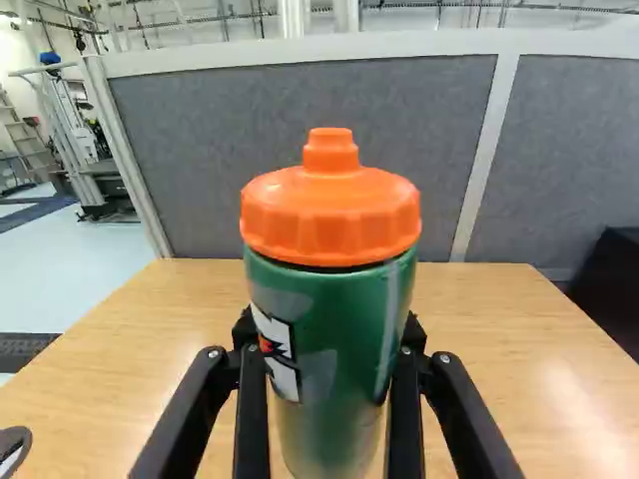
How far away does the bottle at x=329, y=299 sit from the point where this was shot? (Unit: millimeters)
That's 74 mm.
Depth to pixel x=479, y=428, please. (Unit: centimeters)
It's roughly 8.8 cm from the lens.
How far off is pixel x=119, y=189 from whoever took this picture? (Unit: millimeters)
That's 2464 mm.
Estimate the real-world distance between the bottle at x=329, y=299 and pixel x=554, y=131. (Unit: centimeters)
Somewhere around 70.4 cm.
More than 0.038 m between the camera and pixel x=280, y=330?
Yes
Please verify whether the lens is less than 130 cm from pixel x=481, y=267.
Yes
